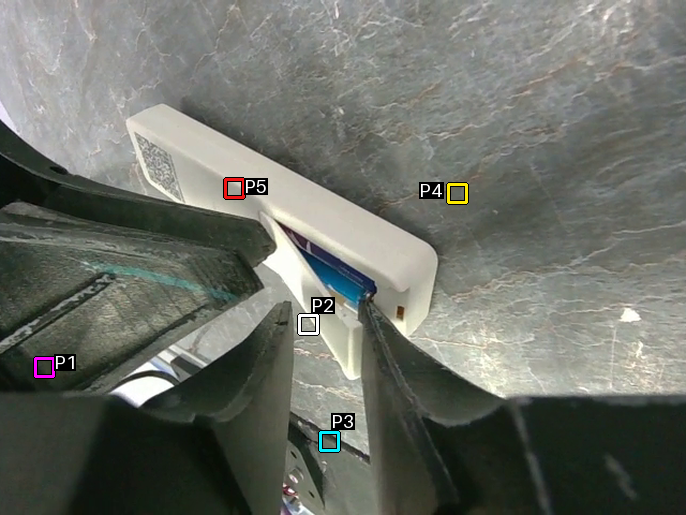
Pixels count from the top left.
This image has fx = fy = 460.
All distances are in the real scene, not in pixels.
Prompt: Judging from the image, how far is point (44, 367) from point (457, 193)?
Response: about 12.2 centimeters

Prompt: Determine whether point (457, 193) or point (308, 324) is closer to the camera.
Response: point (457, 193)

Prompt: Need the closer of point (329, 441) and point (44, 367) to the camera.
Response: point (44, 367)

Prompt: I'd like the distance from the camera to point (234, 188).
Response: about 16.2 centimeters

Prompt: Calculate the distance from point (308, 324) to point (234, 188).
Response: about 8.8 centimeters

